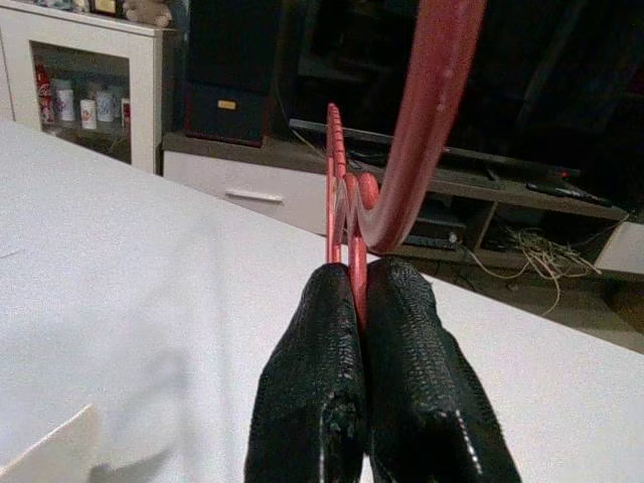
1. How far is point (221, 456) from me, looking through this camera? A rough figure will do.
24 cm
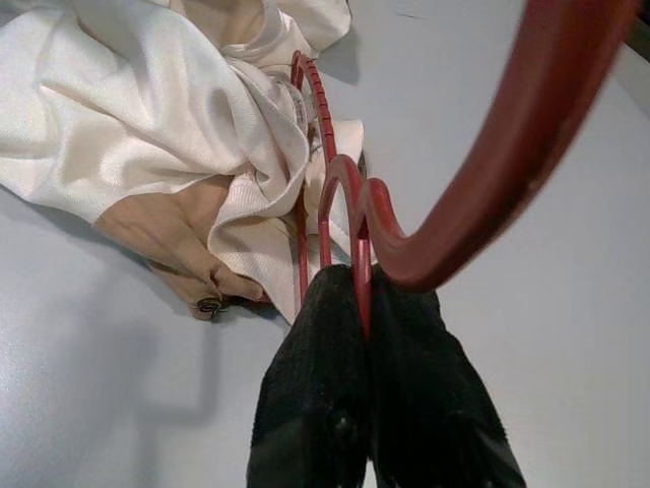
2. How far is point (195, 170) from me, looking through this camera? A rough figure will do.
19 cm
